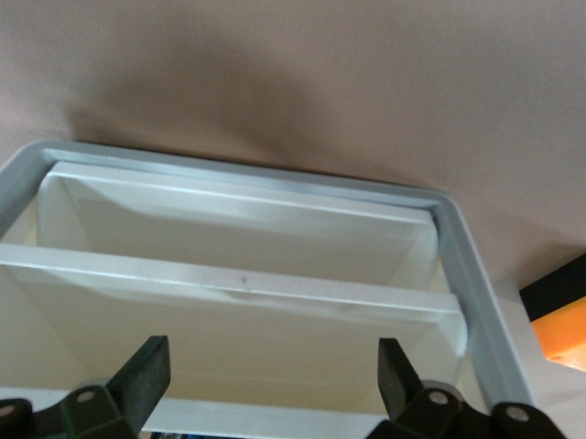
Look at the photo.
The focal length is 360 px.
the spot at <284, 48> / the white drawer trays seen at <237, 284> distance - 13 cm
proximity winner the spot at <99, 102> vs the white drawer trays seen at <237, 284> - the white drawer trays seen at <237, 284>
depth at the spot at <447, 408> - 10 cm
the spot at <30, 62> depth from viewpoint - 20 cm
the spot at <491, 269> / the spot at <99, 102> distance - 33 cm
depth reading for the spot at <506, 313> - 36 cm
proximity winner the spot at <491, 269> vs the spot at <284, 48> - the spot at <284, 48>
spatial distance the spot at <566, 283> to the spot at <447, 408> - 26 cm
